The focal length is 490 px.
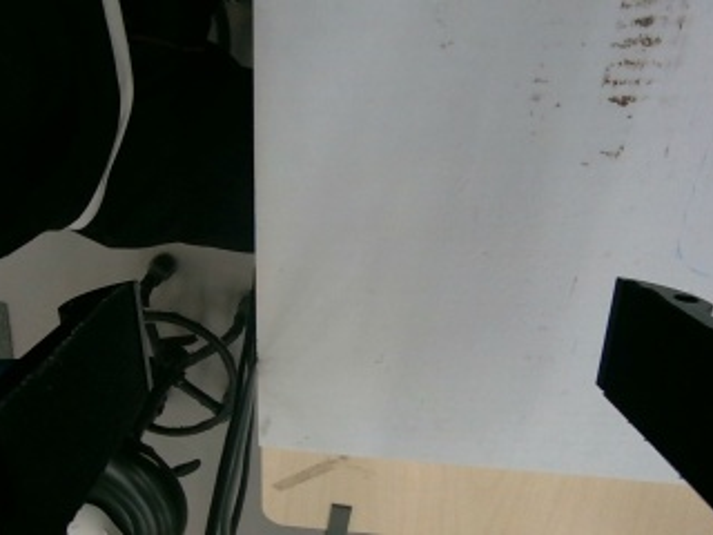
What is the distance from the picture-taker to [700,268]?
36.4 centimetres

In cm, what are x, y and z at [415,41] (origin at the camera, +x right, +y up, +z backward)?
(3.7, 14.2, -30.7)

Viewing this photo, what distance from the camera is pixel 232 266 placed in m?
1.073

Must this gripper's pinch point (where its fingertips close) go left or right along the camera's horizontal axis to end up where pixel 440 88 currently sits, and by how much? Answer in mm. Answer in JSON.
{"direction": "right", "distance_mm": 53}

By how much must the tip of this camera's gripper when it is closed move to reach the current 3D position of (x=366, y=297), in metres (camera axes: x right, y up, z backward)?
(0.007, -0.017, -0.261)

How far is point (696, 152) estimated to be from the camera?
0.334 meters

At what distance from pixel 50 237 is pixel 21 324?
263 mm

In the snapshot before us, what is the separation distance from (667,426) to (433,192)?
0.879ft

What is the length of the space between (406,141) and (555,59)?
0.339 ft

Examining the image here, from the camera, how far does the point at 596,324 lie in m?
0.381

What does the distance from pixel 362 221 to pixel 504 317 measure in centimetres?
13.3

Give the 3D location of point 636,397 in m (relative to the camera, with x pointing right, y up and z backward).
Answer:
(0.052, -0.025, -0.095)

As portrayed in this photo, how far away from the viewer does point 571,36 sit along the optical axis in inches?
12.09

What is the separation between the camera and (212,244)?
0.482 m

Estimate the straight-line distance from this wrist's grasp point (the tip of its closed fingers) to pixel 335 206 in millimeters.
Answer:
240

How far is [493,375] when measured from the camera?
1.307 feet

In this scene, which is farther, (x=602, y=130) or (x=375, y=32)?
(x=602, y=130)

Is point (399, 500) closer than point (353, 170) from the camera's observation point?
No

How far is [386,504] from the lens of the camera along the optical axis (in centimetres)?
48.0

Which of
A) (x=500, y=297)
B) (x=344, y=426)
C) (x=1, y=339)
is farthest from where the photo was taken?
(x=1, y=339)

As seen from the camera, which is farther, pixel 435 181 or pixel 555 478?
pixel 555 478

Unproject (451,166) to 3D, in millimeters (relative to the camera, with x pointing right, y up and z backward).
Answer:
(64, 69, -336)

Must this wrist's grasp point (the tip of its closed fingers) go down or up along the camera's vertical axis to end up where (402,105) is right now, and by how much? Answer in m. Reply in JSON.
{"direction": "up", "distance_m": 0.113}

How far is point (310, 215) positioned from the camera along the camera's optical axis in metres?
0.349

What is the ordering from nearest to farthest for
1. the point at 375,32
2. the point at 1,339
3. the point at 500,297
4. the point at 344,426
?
the point at 375,32
the point at 500,297
the point at 344,426
the point at 1,339

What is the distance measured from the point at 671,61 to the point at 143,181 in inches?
15.88

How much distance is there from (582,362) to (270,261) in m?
0.256
